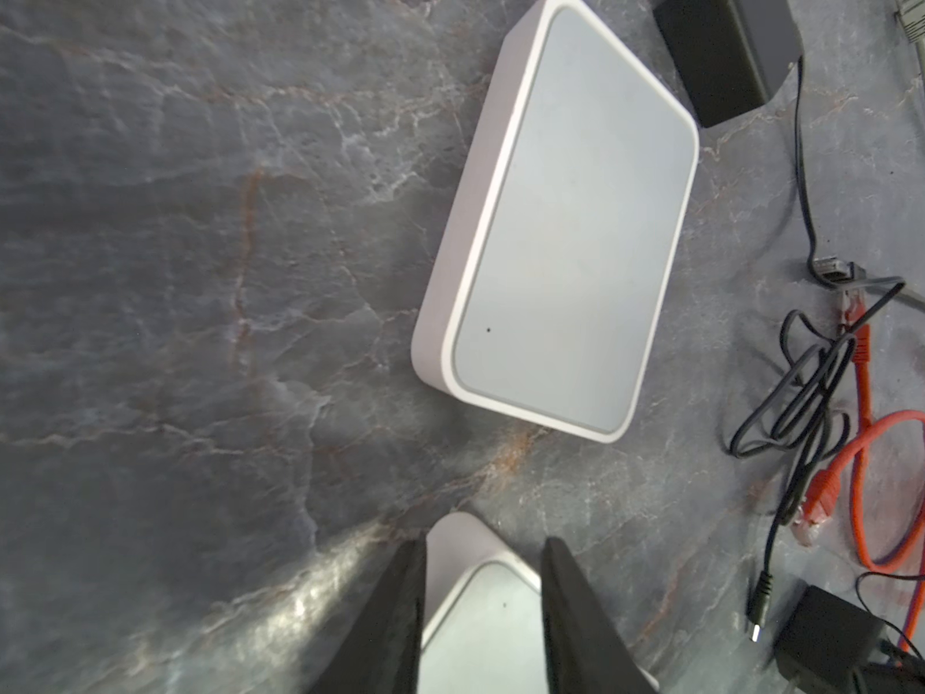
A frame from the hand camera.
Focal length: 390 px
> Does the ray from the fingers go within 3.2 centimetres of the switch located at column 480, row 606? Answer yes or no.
yes
